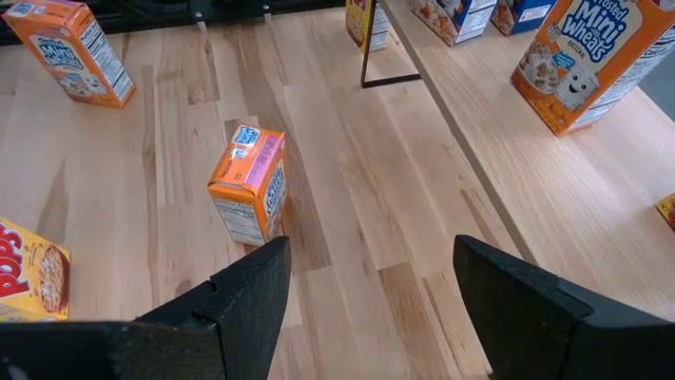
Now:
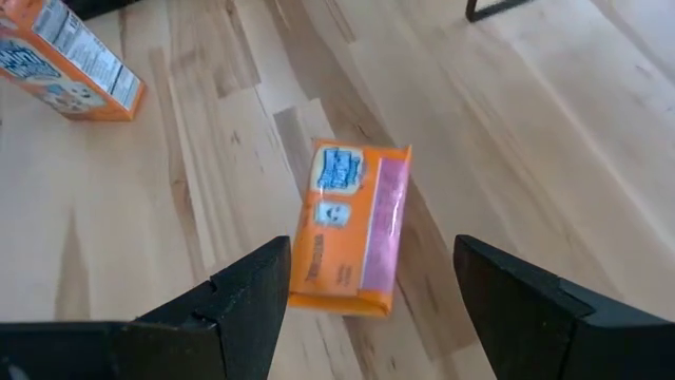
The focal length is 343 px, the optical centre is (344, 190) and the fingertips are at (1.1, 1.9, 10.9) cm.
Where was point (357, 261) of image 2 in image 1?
[245, 172]
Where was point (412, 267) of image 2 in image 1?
[292, 221]
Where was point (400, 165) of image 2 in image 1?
[277, 138]
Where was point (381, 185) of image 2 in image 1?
[265, 145]
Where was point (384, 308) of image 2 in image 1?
[253, 194]
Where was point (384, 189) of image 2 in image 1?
[266, 147]
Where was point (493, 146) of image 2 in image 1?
[358, 161]
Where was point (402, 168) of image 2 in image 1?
[278, 140]
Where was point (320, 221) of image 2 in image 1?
[231, 155]
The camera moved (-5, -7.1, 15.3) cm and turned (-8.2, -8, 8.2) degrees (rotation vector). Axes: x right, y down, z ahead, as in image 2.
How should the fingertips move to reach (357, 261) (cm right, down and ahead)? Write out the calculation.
Match in image 1: (245, 172)
Lens distortion: small
Without the rotation = (245, 172) rotated by (8.2, 8, -8.2) degrees = (289, 134)
Parallax in y = 134 - 261 = -127 px
Pixels from centre = 134 - 190 = -56 px
Depth = (focal length * move down - pixels from centre * move ahead) / parallax = (343 * (-7.1) - (-56) * 15.3) / (-127) = (-2435.3 - (-856.8)) / (-127) = -1578.5 / (-127) = 12.4 cm
Right of the camera = (x - centre x) * depth / focal length = (357 - 344) * 12.4 / 343 = 0.5 cm
Down from the camera = (y - centre y) * depth / focal length = (261 - 190) * 12.4 / 343 = 2.6 cm
Offset = (right, down, depth) - fingertips = (0.5, 2.6, 12.4) - (1.1, 1.9, 10.9) = (-0.6, 0.7, 1.5) cm
Between the fingers? maybe
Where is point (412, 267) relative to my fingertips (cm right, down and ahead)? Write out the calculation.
Match in image 1: (292, 221)
Lens distortion: small
Without the rotation = (292, 221) rotated by (8.2, 8, -8.2) degrees = (342, 175)
Parallax in y = 175 - 267 = -92 px
Pixels from centre = 175 - 190 = -15 px
Depth = (focal length * move down - pixels from centre * move ahead) / parallax = (343 * (-7.1) - (-15) * 15.3) / (-92) = (-2435.3 - (-229.5)) / (-92) = -2205.8 / (-92) = 24.0 cm
Right of the camera = (x - centre x) * depth / focal length = (412 - 344) * 24.0 / 343 = 4.8 cm
Down from the camera = (y - centre y) * depth / focal length = (267 - 190) * 24.0 / 343 = 5.4 cm
Offset = (right, down, depth) - fingertips = (4.8, 5.4, 24.0) - (1.1, 1.9, 10.9) = (3.7, 3.5, 13.1) cm
Between the fingers? no
